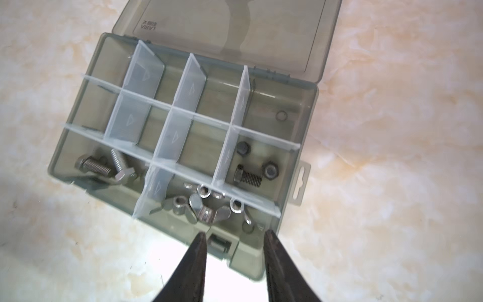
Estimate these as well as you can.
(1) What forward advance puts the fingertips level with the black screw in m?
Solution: 0.105 meters.
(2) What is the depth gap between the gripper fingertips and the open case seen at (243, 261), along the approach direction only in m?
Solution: 0.047 meters.
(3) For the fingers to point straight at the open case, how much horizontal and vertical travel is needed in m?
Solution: Right by 0.010 meters and down by 0.099 meters.
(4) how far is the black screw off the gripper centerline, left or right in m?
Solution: Right by 0.018 meters.
